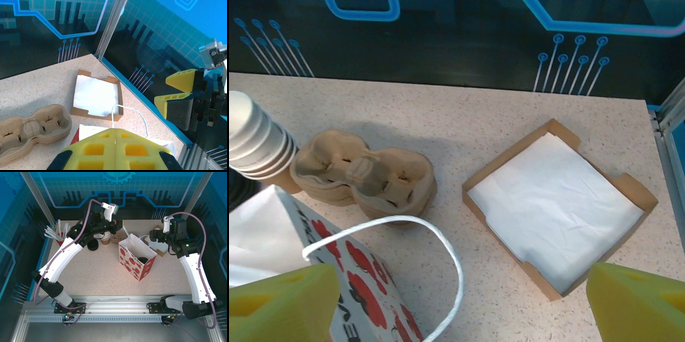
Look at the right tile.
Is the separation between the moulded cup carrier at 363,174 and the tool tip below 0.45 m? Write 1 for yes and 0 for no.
1

